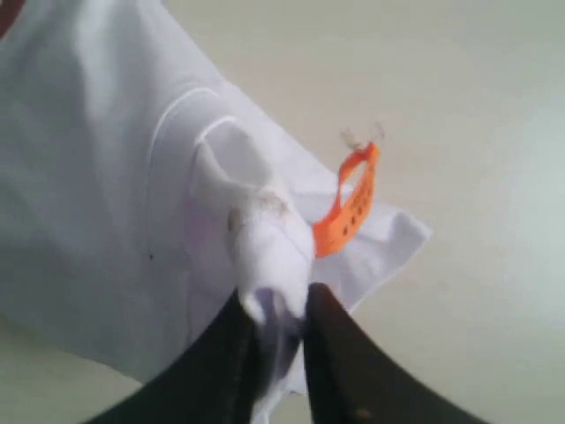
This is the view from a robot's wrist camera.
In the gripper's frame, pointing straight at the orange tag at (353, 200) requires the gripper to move down.
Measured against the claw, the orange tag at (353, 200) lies right.
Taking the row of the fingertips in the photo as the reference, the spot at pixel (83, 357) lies below it.
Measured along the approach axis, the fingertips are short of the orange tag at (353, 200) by 205 millimetres.
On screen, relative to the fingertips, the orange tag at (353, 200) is higher.
